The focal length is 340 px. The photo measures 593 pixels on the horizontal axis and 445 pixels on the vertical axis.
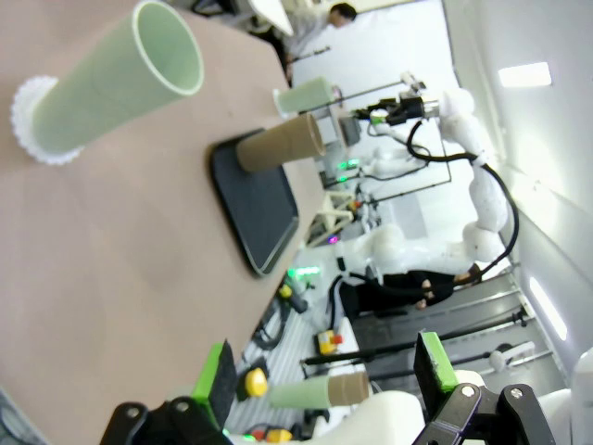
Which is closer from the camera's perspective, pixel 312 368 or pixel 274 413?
pixel 274 413

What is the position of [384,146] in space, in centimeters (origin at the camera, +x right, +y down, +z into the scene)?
(75.7, -70.1, 282.1)

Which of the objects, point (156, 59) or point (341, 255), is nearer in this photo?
point (156, 59)

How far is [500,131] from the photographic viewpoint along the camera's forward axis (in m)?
3.079

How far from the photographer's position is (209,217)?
0.514 meters

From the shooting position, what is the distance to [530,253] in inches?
125.15

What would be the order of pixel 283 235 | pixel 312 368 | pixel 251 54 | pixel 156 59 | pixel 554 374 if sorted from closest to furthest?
pixel 156 59 → pixel 283 235 → pixel 251 54 → pixel 312 368 → pixel 554 374

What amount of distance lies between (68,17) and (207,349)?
471 mm

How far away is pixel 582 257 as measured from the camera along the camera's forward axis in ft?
7.219

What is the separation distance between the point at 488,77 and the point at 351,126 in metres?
1.878

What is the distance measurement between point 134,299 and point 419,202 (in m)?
2.835

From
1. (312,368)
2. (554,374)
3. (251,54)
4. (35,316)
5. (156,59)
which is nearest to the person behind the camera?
(35,316)

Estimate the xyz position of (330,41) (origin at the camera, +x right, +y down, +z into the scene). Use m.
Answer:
(0.349, -1.956, 3.170)

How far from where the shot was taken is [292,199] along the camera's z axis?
87.8 cm

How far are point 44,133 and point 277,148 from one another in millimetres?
423

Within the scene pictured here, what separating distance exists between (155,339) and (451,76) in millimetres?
3905

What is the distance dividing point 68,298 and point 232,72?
2.065 ft

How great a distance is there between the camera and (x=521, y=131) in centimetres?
271.0

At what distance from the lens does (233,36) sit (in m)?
0.775

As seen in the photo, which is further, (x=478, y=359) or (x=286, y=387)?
(x=478, y=359)

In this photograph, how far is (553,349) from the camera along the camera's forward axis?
2.804 m

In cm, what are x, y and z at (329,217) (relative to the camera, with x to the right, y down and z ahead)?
(21.0, -6.6, 219.2)

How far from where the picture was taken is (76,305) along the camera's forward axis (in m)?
0.260
